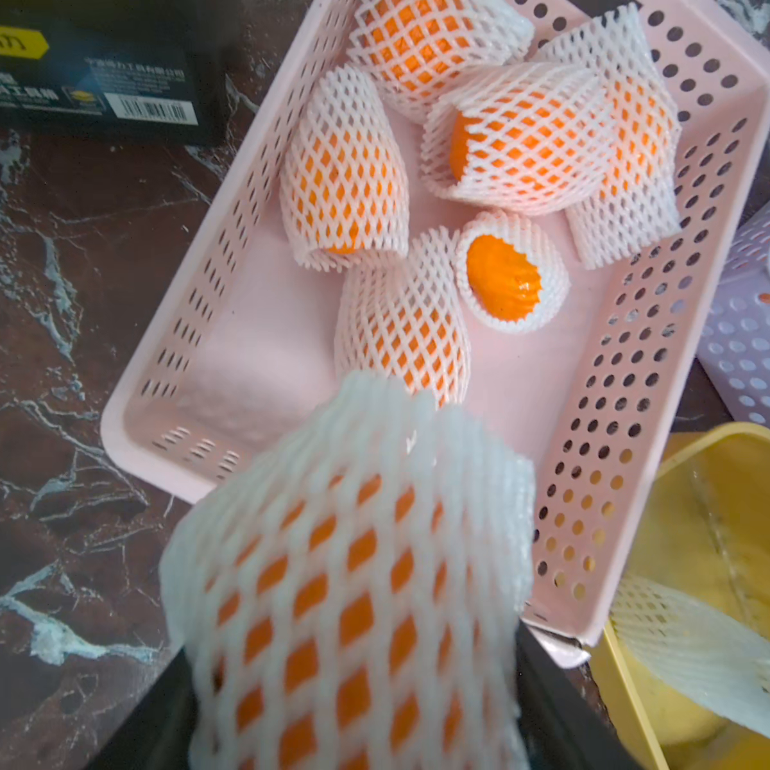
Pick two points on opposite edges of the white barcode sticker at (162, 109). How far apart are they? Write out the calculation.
Physical size ~ 4.2 cm
Opposite edges: (110, 105), (194, 113)
Apparent size = sqrt((194 - 110)**2 + (113 - 105)**2) = 84 px
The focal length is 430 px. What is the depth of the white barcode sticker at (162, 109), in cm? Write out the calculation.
Depth = focal length * physical size / apparent size = 430 * 4.2 / 84 = 21.5 cm
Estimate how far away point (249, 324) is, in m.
0.267
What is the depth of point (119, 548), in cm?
25.2
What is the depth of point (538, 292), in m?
0.231
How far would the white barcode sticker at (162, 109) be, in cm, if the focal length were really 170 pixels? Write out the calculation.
Depth = focal length * physical size / apparent size = 170 * 4.2 / 84 = 8.5 cm
